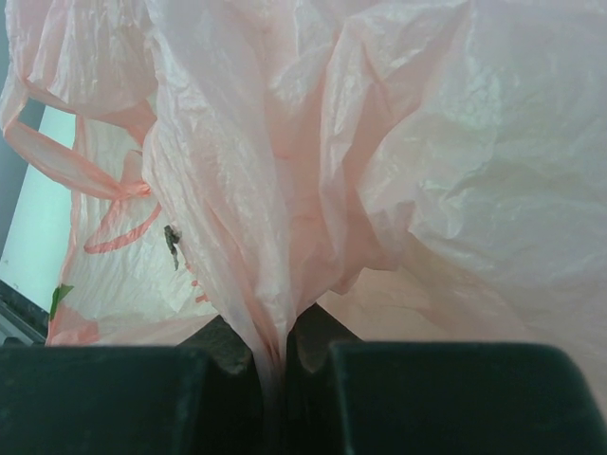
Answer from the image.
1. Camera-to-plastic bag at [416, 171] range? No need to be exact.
about 0.17 m
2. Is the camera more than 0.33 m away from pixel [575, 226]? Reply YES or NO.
NO
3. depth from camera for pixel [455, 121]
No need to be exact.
about 0.17 m
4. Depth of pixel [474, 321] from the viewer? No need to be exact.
about 0.17 m
